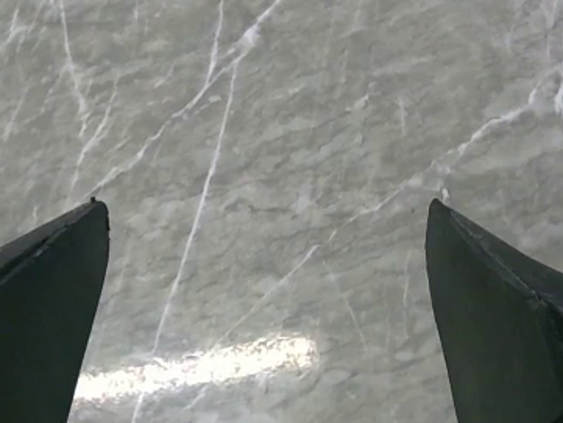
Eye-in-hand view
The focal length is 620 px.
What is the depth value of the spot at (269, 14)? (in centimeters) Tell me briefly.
The spot at (269, 14) lies at roughly 44.5 centimeters from the camera.
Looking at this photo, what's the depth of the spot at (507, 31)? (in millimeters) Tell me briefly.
Seen from the camera, the spot at (507, 31) lies at a depth of 387 millimeters.
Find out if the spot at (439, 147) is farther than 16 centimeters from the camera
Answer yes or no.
yes
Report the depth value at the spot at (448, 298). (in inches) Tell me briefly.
The estimated depth of the spot at (448, 298) from the camera is 5.1 inches.
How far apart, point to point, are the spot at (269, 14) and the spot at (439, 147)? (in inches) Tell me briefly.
The real-world distance between the spot at (269, 14) and the spot at (439, 147) is approximately 6.5 inches.
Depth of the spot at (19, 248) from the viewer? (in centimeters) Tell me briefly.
Relative to the camera, the spot at (19, 248) sits at a depth of 11.2 centimeters.
